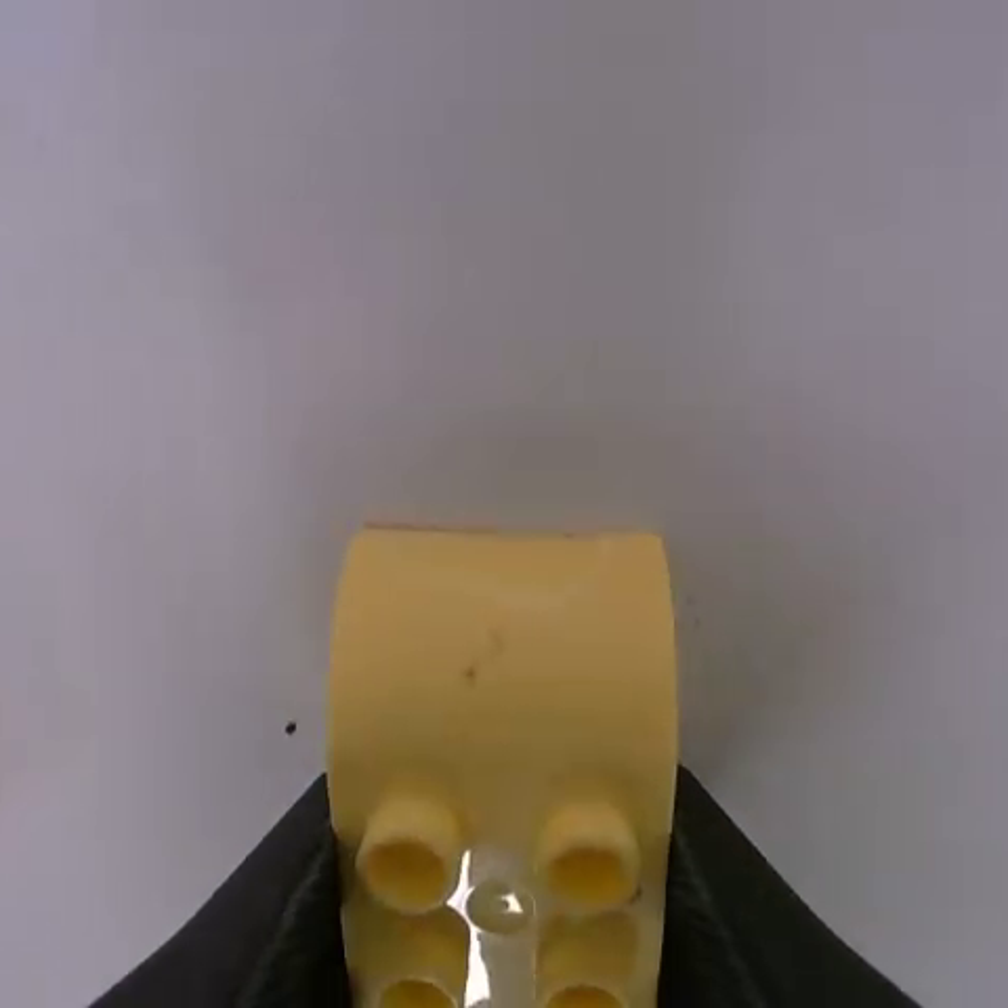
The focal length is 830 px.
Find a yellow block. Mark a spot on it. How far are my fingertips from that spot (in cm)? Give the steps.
Where the fingertips would meet: pixel (506, 815), depth ~ 9.5 cm
Yellow block: pixel (502, 654), depth ~ 7.4 cm
Ahead = object depth - fingertip depth = 7.4 - 9.5 = -2.1 cm
Right of the fingertips ~ 0.0 cm
Down from the fingertips ~ -2.2 cm
Distance = sqrt(ahead**2 + right**2 + down**2) = sqrt((-2.1)**2 + 0.0**2 + (-2.2)**2) = 3.0 cm
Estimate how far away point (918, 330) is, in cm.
7.8
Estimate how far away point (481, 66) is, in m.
0.072
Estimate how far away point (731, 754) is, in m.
0.096
